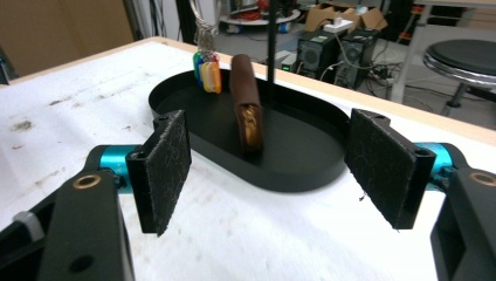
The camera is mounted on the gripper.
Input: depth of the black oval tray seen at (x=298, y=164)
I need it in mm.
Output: 286 millimetres.
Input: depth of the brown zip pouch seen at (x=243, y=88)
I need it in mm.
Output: 257 millimetres.
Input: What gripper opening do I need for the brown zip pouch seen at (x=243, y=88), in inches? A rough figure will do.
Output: 1 inch.
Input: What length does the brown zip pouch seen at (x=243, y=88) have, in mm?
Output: 115 millimetres.
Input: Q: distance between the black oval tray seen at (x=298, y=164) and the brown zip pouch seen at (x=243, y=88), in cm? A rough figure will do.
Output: 10 centimetres.
